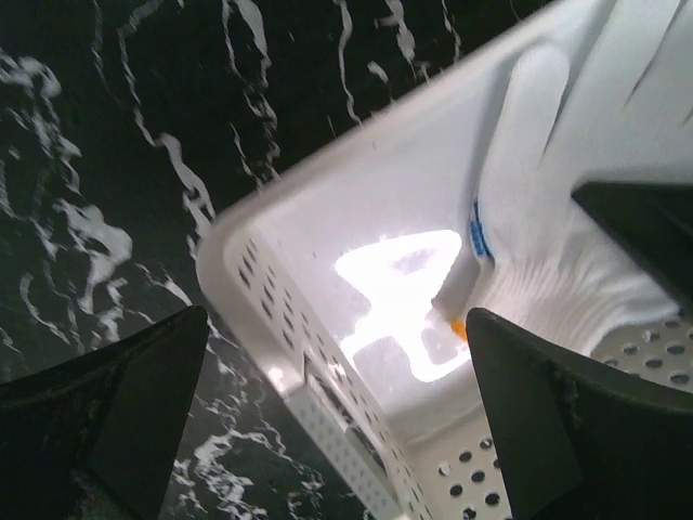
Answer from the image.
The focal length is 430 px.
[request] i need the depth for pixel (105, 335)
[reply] 22.8 cm
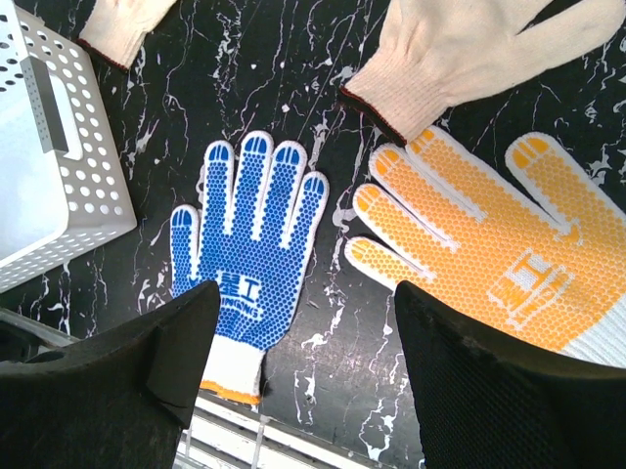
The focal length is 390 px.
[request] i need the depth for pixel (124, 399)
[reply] 7.4 cm
